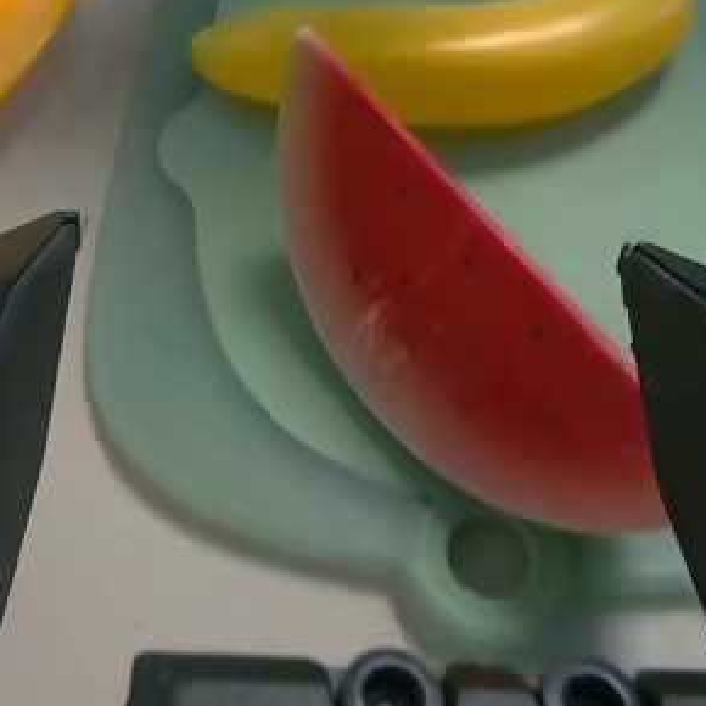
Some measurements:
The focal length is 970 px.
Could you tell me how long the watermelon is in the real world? Around 95 millimetres, longest side.
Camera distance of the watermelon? The depth is 170 millimetres.
